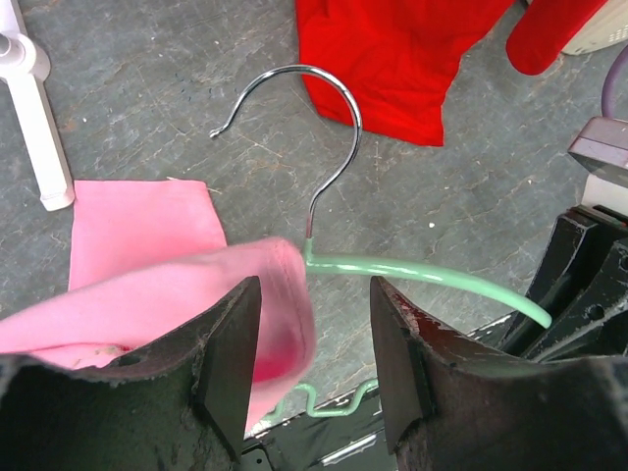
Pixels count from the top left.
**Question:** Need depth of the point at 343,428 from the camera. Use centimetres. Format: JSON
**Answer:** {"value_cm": 47.3}

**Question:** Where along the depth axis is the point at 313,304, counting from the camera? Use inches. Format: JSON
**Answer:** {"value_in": 19.0}

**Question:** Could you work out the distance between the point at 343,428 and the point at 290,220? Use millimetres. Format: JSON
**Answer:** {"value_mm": 267}

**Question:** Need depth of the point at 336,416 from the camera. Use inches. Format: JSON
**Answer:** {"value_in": 18.6}

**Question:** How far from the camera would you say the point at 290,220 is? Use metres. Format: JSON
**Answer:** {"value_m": 0.486}

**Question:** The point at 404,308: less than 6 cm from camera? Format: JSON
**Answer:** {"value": false}

